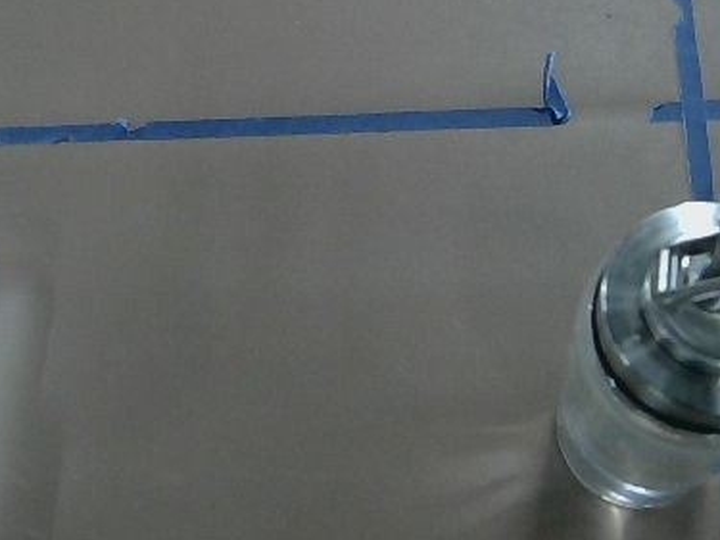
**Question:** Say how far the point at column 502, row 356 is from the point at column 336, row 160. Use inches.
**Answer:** approx. 4.6 inches

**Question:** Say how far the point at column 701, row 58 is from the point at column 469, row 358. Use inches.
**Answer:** approx. 6.9 inches

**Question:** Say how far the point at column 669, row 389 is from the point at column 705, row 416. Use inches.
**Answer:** approx. 0.4 inches

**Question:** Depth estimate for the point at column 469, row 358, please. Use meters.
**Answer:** approx. 0.371 meters

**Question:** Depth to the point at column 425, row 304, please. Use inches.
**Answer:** approx. 15.0 inches

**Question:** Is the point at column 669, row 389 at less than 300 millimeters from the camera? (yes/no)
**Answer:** yes

